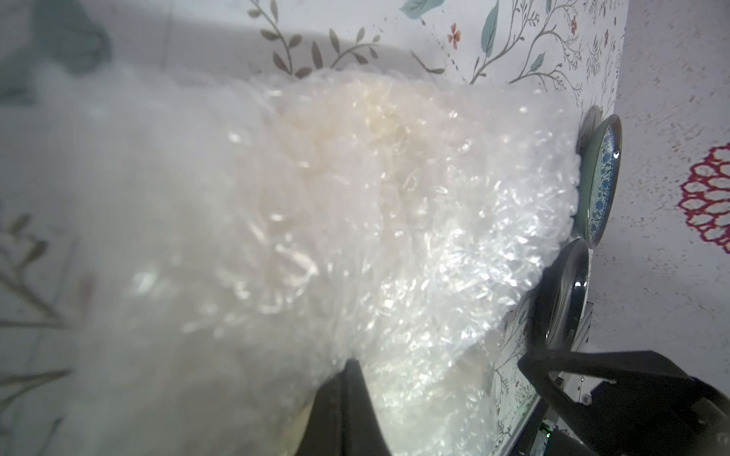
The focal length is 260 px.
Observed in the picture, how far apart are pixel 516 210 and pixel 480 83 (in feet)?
0.24

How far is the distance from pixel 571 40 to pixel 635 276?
48.4 centimetres

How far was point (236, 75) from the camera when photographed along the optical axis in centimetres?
7.3

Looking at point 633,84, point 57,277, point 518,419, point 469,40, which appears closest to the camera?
point 57,277

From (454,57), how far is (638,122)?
0.54 m

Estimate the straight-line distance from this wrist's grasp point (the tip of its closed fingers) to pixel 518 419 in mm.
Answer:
317

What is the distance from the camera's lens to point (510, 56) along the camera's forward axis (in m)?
0.16

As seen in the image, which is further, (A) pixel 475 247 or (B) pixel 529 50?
(B) pixel 529 50

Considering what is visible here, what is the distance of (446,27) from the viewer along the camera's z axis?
0.393ft

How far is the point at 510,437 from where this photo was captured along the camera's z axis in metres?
0.28

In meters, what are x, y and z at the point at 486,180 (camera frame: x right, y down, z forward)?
(0.056, -0.017, 0.106)

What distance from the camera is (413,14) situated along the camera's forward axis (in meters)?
0.11

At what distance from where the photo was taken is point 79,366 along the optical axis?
0.210ft

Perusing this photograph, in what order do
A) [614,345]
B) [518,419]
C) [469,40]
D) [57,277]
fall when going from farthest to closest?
[614,345] → [518,419] → [469,40] → [57,277]

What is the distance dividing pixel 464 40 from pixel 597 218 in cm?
35.4

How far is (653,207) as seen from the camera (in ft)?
1.45

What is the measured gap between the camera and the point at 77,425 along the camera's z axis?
64 millimetres

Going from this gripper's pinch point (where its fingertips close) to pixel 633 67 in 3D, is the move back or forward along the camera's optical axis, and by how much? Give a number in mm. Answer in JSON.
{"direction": "forward", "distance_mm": 305}

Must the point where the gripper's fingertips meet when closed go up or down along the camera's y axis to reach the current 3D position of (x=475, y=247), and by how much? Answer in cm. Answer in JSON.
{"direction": "up", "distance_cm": 4.2}

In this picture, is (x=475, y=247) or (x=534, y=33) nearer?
(x=475, y=247)

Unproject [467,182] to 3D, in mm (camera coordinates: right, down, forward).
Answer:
(46, -16, 101)

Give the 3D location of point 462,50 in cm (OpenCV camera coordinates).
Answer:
(5.6, -8.2, 12.8)

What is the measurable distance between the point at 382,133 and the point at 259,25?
0.05 m

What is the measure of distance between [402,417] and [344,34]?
14.6 cm

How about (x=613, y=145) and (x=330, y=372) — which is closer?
(x=330, y=372)

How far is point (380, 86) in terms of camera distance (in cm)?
9.7

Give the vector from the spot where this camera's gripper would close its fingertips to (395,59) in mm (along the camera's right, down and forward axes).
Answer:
(17, -113, 8)
